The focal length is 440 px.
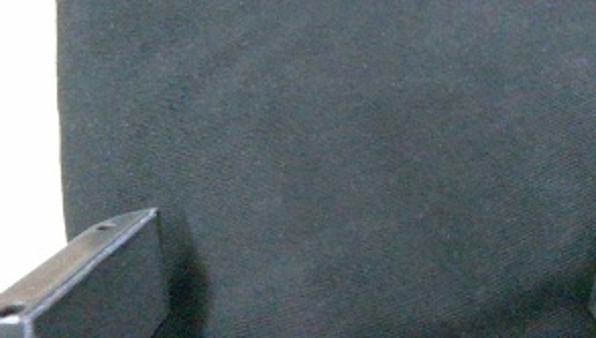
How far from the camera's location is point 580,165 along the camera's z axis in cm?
10.7

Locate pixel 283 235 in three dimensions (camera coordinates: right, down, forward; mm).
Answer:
(-3, 15, 102)

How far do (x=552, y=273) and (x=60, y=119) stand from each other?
0.134m

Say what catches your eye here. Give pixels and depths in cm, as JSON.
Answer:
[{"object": "cloth", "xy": [395, 155], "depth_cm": 11.5}]

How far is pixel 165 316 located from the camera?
0.304 feet

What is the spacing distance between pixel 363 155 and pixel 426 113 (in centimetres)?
2.4

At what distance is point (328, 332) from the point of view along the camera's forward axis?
0.296ft

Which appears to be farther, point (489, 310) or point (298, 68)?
point (298, 68)

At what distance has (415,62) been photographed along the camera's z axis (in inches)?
5.38

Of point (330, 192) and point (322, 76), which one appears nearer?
point (330, 192)

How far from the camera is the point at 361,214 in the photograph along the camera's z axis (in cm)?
10.4

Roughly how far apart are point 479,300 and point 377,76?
7.2cm

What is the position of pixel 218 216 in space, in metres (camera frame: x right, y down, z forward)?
(-0.019, 0.012, 0.107)

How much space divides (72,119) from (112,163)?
2.3cm

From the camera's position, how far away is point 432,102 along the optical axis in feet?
0.414

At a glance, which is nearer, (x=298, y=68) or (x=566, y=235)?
(x=566, y=235)

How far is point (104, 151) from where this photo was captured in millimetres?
121

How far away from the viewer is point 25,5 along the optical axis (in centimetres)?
17.9
